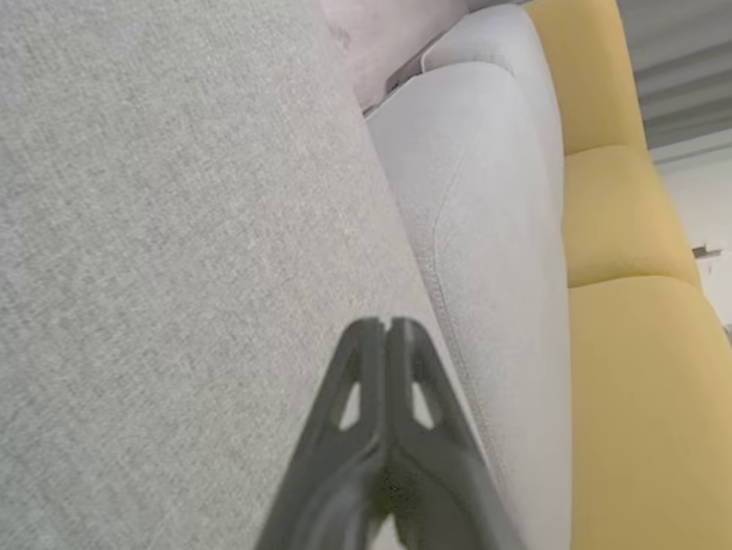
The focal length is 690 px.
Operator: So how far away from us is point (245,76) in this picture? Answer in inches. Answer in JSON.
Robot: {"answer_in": 10.1}
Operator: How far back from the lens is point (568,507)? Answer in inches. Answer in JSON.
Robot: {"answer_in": 35.4}
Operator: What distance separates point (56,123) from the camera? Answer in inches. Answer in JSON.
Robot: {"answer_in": 6.5}
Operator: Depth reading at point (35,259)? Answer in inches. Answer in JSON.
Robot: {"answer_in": 6.0}
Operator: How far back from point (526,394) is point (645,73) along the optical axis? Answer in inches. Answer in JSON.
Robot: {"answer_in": 104.2}
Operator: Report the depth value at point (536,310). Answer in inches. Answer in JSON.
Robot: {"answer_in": 35.5}
